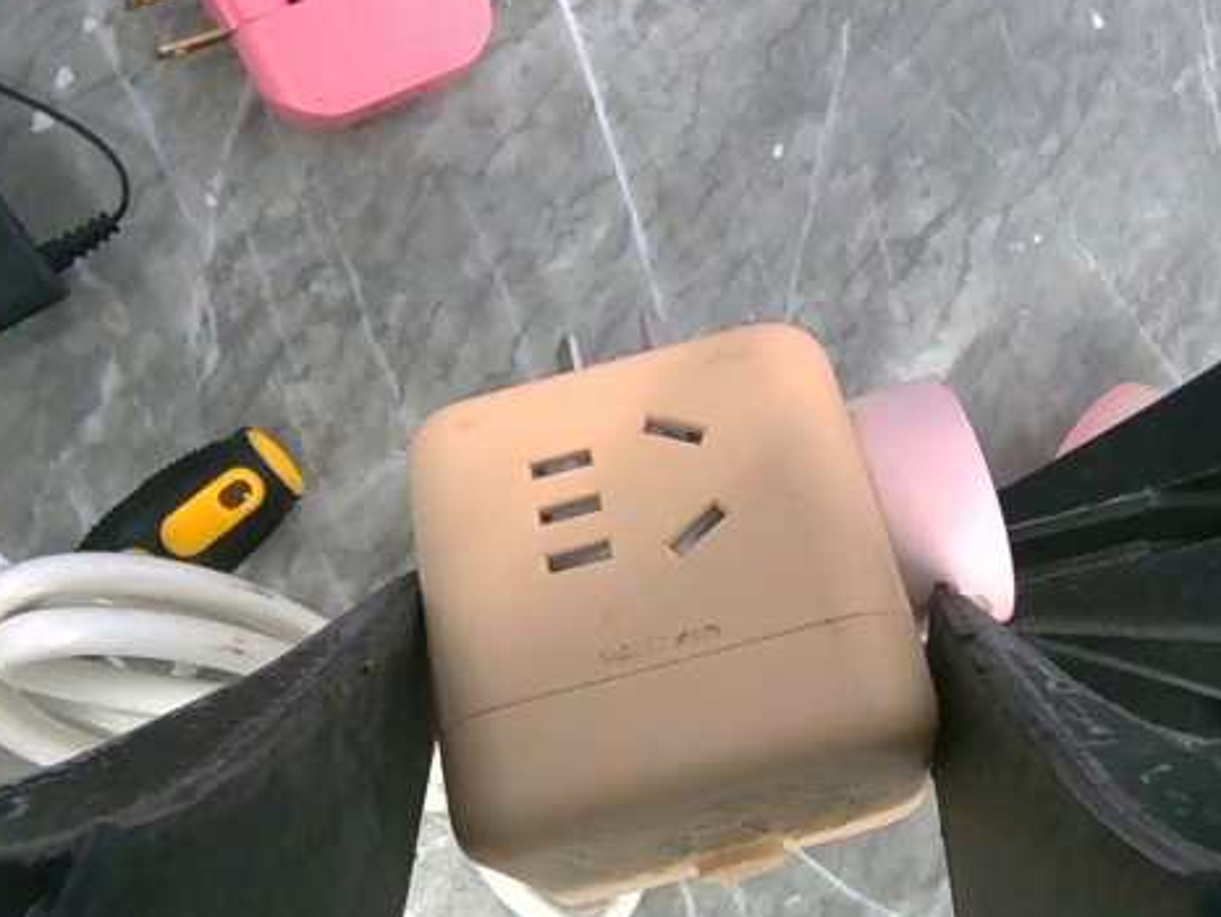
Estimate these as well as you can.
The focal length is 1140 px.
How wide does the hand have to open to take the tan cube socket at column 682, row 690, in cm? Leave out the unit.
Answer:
5.3
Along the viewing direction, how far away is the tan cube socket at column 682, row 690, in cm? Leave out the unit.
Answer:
12.3
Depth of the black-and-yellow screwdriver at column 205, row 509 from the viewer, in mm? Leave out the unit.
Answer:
231
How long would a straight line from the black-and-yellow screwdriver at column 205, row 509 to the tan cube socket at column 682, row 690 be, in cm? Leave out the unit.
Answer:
15.0
